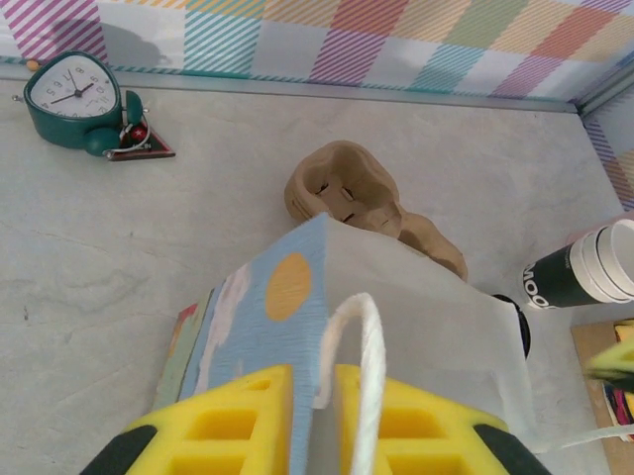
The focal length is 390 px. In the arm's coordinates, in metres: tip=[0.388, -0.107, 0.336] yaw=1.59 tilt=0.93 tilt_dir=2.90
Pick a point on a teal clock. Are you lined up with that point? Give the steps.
Teal clock: at (73, 93)
Going straight down, the gripper lands at: (203, 411)
Error right in the image ≈ -0.160 m
Error up in the image ≈ 0.287 m
Image right, in the arm's axes = (cos(yaw), sin(yaw)) = (cos(1.59), sin(1.59)) = (-0.019, 1.000)
Image up, in the arm's axes = (-sin(yaw), cos(yaw)) = (-1.000, -0.019)
Move = error right · image right + error up · image up = -0.160 · (-0.019, 1.000) + 0.287 · (-1.000, -0.019) = (-0.284, -0.165) m
Target = tip + move = (0.388, -0.107) + (-0.284, -0.165) = (0.104, -0.272) m
Distance to move = √((-0.284)² + (-0.165)²) = 0.328 m
Lined up (within 0.02 m)? 0.328 ≥ 0.02, so no
